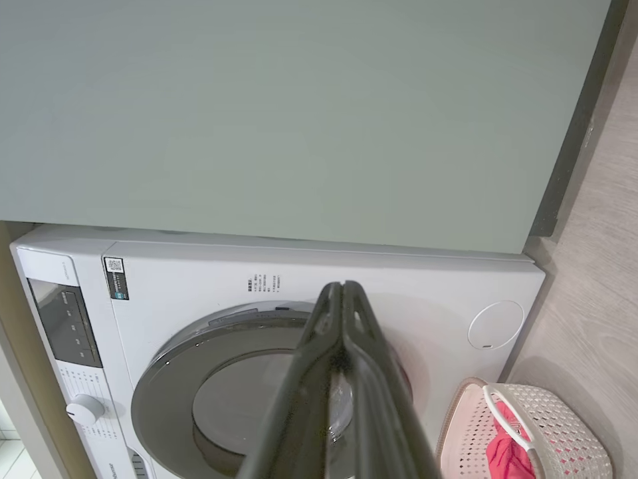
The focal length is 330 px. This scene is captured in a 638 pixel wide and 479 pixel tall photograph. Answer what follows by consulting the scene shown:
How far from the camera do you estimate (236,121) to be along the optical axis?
1.445 ft

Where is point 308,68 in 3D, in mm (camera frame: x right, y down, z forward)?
(-12, -214, 426)

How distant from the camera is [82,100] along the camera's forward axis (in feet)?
1.37

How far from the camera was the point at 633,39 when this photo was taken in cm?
46.9

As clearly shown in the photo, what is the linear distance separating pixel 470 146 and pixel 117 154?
485 mm

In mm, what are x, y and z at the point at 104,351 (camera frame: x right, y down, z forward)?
(-353, 185, 541)

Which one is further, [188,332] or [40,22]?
[188,332]

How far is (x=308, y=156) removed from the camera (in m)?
0.46

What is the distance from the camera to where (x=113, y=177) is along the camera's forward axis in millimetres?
450

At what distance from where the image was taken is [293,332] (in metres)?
0.52

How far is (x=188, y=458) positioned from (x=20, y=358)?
1.109 feet

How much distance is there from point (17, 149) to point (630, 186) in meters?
0.85

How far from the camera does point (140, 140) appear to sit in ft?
1.44

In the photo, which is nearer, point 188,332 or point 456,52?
point 456,52

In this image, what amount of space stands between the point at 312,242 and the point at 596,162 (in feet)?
1.63

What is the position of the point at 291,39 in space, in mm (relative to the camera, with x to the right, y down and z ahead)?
(-32, -242, 415)

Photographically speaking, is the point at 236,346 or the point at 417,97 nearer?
the point at 417,97

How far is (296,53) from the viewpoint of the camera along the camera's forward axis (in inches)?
16.52

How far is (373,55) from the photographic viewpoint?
0.43 metres

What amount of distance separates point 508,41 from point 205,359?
64.2 cm

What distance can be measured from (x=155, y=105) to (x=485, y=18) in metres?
0.43
